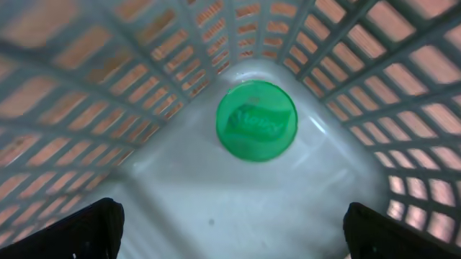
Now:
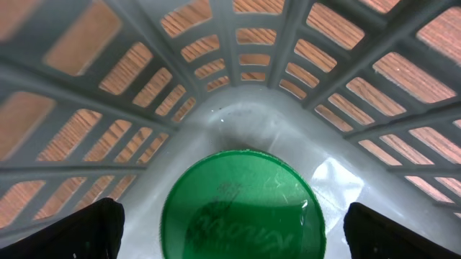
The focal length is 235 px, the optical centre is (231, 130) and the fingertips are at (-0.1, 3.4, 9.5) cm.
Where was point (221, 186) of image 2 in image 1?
[249, 98]
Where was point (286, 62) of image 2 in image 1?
[291, 45]
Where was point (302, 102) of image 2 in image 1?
[296, 75]
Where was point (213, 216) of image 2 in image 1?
[243, 111]
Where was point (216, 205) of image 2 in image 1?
[246, 106]
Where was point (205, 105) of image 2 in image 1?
[234, 68]
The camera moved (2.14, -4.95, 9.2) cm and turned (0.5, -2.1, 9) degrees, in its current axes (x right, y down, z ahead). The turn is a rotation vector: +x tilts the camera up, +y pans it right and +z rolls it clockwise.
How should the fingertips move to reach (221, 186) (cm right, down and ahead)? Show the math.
Same point in image 1: (249, 98)
Lens distortion: small
With the camera's turn undone = (249, 98) rotated by (-0.5, 2.1, -9) degrees = (253, 97)
Shift in y = 97 - 186 = -89 px
Pixels from centre = 97 - 130 = -33 px
Depth = (focal length * move down - pixels from centre * move ahead) / shift = (235 * (-4.95) - (-33) * 9.2) / (-89) = (-1163.25 - (-303.6)) / (-89) = -859.65 / (-89) = 9.7 cm
Right of the camera = (x - centre x) * depth / focal length = (221 - 231) * 9.7 / 235 = -0.4 cm
Down from the camera = (y - centre y) * depth / focal length = (186 - 130) * 9.7 / 235 = 2.3 cm
Offset = (right, down, depth) - fingertips = (-0.4, 2.3, 9.7) - (-0.1, 3.4, 9.5) = (-0.3, -1.1, 0.2) cm
Between the fingers? maybe
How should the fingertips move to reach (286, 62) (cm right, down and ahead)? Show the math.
Same point in image 1: (291, 45)
Lens distortion: small
With the camera's turn undone = (291, 45) rotated by (-0.5, 2.1, -9) degrees = (286, 37)
Shift in y = 37 - 62 = -25 px
Pixels from centre = 37 - 130 = -93 px
Depth = (focal length * move down - pixels from centre * move ahead) / shift = (235 * (-4.95) - (-93) * 9.2) / (-25) = (-1163.25 - (-855.6)) / (-25) = -307.65 / (-25) = 12.3 cm
Right of the camera = (x - centre x) * depth / focal length = (286 - 231) * 12.3 / 235 = 2.9 cm
Down from the camera = (y - centre y) * depth / focal length = (62 - 130) * 12.3 / 235 = -3.6 cm
Offset = (right, down, depth) - fingertips = (2.9, -3.6, 12.3) - (-0.1, 3.4, 9.5) = (3.0, -7.0, 2.8) cm
Between the fingers? no
